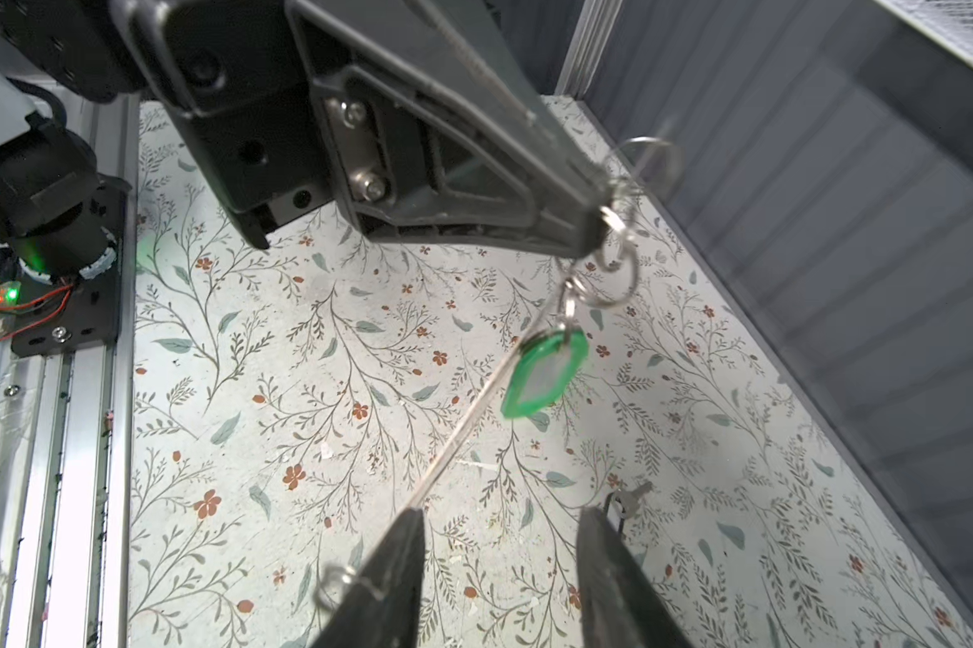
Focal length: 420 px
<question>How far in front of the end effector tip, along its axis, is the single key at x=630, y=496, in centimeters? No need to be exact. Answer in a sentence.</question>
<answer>The along-axis distance from the fingertips to the single key at x=630, y=496 works out to 23 centimeters.</answer>
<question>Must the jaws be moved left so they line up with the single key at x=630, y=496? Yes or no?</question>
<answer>no</answer>
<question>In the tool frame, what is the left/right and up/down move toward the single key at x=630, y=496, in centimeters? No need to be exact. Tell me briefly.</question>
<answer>Go 13 centimeters to the right and 28 centimeters down.</answer>
